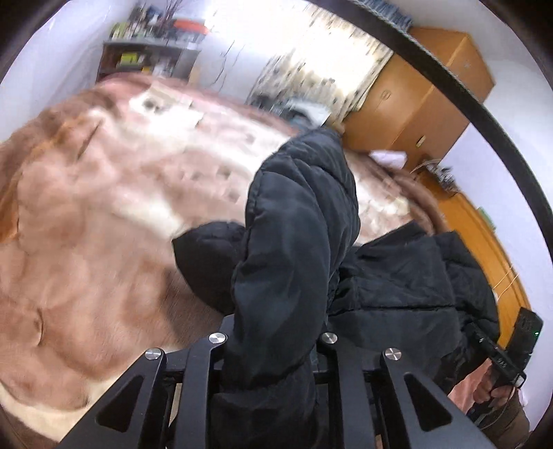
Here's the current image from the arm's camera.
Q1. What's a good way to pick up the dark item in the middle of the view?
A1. Pinch a raised fold firmly and lift slowly, since it's soft and floppy.

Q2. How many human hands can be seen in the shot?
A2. Just one

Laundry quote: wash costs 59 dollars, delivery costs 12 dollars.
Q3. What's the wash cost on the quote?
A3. 59 dollars

Q4. closer to camera: the spot at (396, 220) or the spot at (318, 80)?
A4. The spot at (396, 220)

Q5. Depth of the wooden wardrobe located at (415, 90) from the viewer, in inches?
A5. 35.4 in

Q6. What's the distance from my viewpoint to the spot at (173, 364), in inches?
A6. 2.5 in

Q7. Quick one: depth of the spot at (281, 89), in inches?
A7. 53.8 in

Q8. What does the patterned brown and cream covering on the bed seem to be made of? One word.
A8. Fabric

